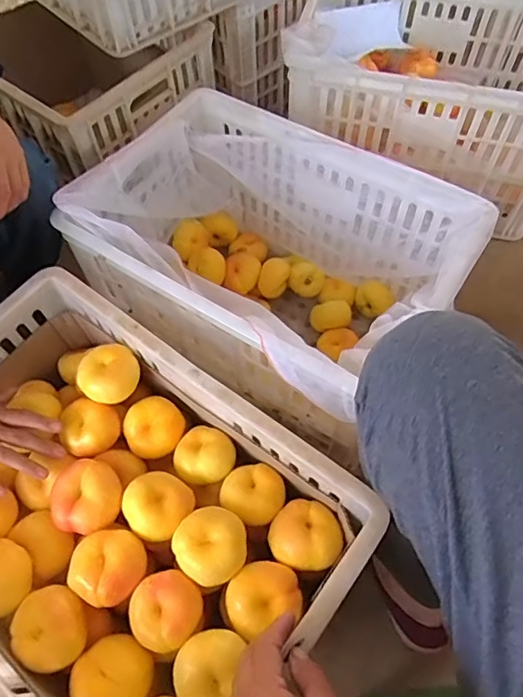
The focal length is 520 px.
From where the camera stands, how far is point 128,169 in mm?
760

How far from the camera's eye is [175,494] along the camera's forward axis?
56.5cm

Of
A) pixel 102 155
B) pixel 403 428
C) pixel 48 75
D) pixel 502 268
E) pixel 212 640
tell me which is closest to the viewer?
pixel 403 428

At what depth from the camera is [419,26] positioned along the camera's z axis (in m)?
1.009

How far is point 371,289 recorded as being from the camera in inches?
35.55

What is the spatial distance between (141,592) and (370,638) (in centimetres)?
35.3

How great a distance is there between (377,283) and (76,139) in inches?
21.36

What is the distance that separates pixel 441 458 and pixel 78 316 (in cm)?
50.0

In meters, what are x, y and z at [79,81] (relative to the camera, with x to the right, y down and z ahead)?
(-0.421, -0.619, 1.194)

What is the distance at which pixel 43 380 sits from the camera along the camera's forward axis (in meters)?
0.694

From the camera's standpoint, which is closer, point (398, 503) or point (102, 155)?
point (398, 503)

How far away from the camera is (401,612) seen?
65.7cm

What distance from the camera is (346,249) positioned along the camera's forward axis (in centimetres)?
87.9

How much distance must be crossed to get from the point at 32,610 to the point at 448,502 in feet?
1.359

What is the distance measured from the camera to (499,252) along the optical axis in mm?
1039

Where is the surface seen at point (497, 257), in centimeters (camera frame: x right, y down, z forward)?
(47.5, -18.4, 103.7)

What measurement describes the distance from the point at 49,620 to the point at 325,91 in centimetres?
84.8

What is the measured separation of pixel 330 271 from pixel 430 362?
607mm

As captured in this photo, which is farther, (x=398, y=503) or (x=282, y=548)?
(x=282, y=548)

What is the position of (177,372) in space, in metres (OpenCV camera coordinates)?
(-0.092, 0.026, 0.568)

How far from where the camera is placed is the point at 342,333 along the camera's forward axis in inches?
34.23

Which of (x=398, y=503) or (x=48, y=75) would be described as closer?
(x=398, y=503)

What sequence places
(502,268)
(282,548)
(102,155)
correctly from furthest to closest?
(502,268) > (102,155) > (282,548)
